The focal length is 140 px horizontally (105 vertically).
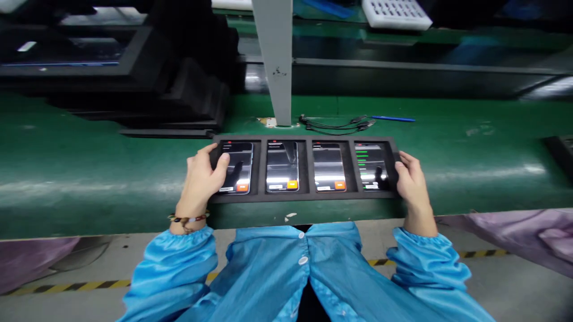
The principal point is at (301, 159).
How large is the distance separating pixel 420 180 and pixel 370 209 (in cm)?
14.6

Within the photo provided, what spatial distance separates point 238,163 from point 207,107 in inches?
7.44

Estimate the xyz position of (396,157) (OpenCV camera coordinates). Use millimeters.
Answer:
(258, -7, 377)

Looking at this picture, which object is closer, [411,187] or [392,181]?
[411,187]

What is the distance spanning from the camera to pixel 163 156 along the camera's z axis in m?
0.37

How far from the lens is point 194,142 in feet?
1.27

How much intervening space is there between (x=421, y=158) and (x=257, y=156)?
48.8cm

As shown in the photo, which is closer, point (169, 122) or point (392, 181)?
point (169, 122)

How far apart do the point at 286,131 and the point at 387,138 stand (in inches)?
11.46

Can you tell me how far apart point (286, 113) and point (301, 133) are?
135mm

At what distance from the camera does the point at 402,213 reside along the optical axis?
35.6 centimetres

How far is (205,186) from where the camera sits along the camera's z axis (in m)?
0.28

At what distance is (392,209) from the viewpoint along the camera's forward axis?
1.175 ft

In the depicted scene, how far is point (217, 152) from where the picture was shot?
351mm

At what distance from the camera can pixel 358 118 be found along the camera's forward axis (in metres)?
0.43

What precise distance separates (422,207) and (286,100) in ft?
1.31

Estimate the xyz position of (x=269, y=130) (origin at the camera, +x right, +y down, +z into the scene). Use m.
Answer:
(-0.092, -0.114, 0.404)

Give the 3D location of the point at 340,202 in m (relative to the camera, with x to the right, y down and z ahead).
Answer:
(0.099, 0.142, 0.352)

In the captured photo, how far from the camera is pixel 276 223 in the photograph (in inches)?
12.83

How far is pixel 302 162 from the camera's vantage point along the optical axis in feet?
1.22
